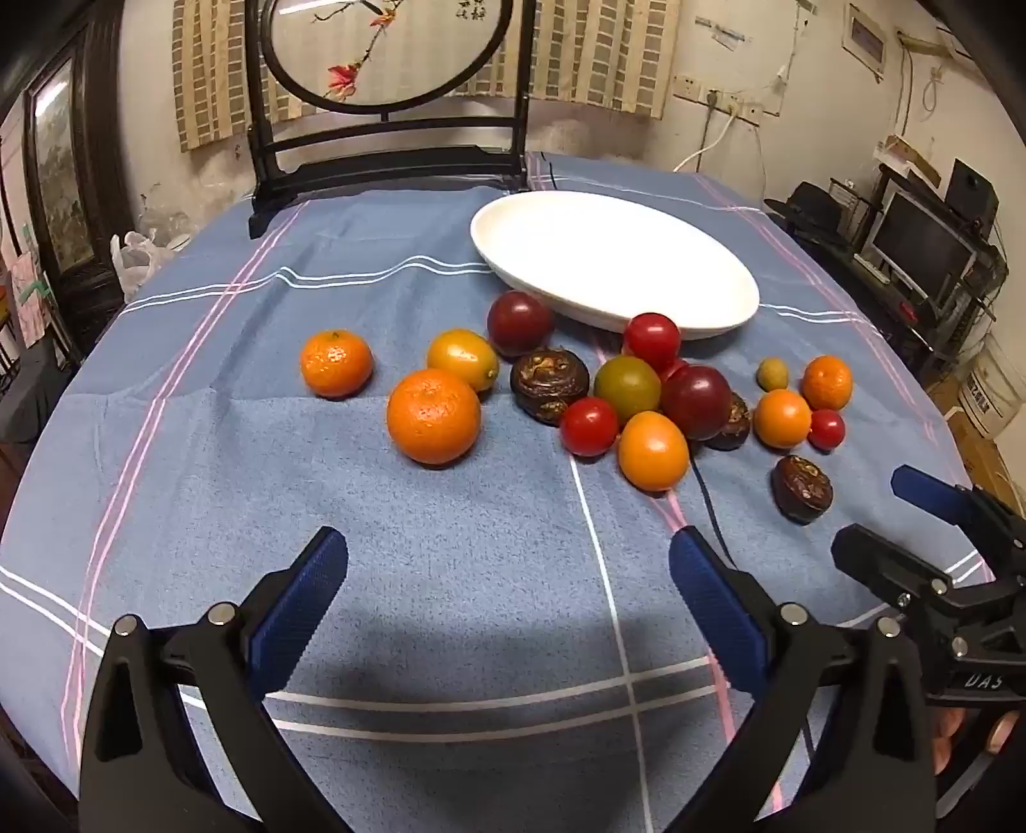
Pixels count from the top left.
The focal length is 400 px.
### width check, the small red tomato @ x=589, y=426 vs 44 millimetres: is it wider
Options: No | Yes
No

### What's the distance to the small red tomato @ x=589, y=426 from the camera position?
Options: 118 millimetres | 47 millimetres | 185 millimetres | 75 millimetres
185 millimetres

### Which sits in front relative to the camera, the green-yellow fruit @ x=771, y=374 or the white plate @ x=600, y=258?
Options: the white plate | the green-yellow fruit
the green-yellow fruit

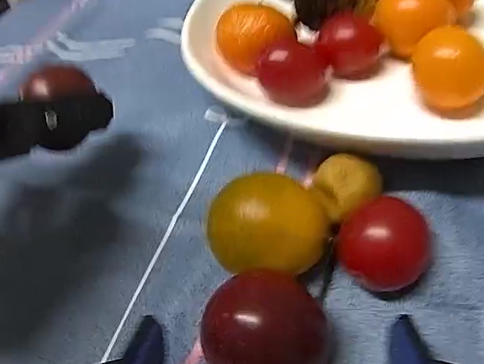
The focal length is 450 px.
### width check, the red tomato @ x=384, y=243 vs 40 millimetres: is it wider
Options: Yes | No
No

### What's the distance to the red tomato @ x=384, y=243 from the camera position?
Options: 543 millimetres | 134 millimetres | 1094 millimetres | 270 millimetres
134 millimetres

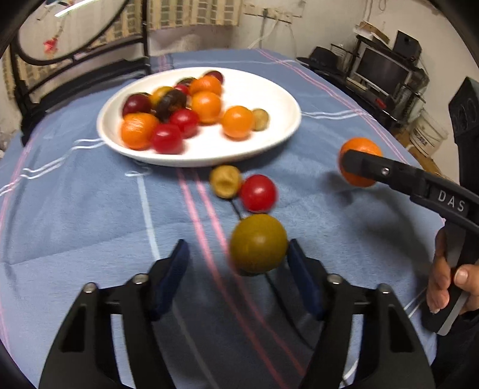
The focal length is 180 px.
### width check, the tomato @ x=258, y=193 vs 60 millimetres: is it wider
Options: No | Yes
No

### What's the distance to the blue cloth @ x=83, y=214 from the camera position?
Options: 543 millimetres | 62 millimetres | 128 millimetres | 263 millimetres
128 millimetres

